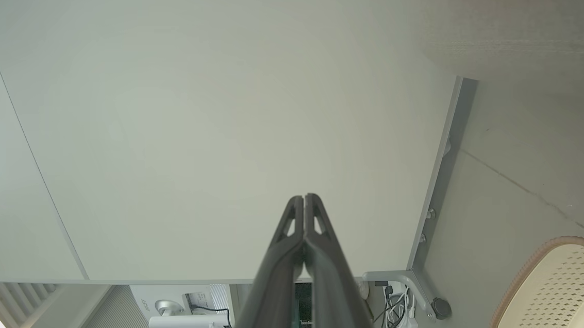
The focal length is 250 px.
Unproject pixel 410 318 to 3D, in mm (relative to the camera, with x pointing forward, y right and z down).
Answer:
(995, 499, 656)

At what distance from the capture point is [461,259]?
728 mm

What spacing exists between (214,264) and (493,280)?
0.85m

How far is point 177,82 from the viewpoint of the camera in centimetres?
66.7

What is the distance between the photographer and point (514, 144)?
561mm

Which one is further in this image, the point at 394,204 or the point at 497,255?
the point at 394,204

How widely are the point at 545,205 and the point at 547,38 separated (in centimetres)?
49.3

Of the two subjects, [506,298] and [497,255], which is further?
[497,255]

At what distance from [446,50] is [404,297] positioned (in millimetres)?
1083

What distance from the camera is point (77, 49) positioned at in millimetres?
628

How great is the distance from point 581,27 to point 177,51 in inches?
27.69

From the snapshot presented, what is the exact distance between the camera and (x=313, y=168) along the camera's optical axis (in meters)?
0.76

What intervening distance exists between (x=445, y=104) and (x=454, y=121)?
0.429 ft

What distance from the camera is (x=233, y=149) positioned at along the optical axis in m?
0.73

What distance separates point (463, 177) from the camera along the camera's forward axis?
0.73m

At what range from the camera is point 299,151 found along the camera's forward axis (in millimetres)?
739

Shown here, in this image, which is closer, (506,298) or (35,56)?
(506,298)

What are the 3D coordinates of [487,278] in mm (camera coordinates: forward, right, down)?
(617, 521, 305)

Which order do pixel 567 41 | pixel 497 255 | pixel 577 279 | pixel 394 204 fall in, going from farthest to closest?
pixel 394 204 → pixel 497 255 → pixel 577 279 → pixel 567 41

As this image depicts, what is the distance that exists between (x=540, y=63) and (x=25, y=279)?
1.45 meters

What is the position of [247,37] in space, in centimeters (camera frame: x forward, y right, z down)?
(63.3, -10.7, -30.6)

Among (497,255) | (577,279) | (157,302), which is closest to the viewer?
(577,279)

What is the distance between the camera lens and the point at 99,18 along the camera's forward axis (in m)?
0.61
